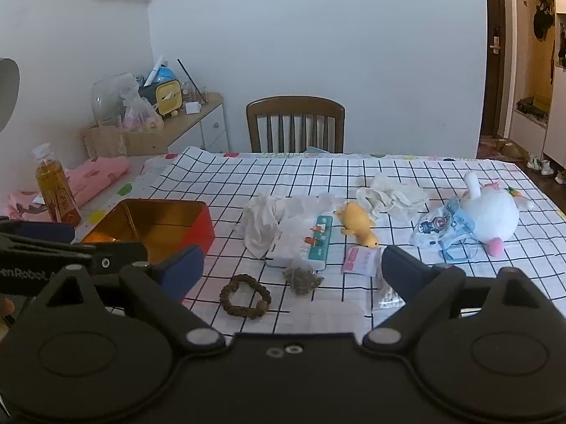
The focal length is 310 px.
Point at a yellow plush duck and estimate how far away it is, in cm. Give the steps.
Position in the image: (353, 216)
Edges: (348, 234), (370, 219)
Size in the image = √((370 - 348)² + (234 - 219)²) = 27 px
Real size ≈ 4.2 cm
Depth = focal length · real size / size in the image = 310 · 4.2 / 27 = 48.2 cm
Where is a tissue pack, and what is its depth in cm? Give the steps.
Position in the image: (300, 237)
Edges: (274, 238), (329, 244)
Size in the image = √((329 - 274)² + (244 - 238)²) = 55 px
Real size ≈ 8.3 cm
Depth = focal length · real size / size in the image = 310 · 8.3 / 55 = 46.8 cm
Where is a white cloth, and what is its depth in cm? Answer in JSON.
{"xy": [387, 195], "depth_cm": 52.3}
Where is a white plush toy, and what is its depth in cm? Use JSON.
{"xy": [493, 207], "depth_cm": 40.1}
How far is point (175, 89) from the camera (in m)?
1.20
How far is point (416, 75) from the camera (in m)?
1.29
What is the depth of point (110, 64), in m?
1.02
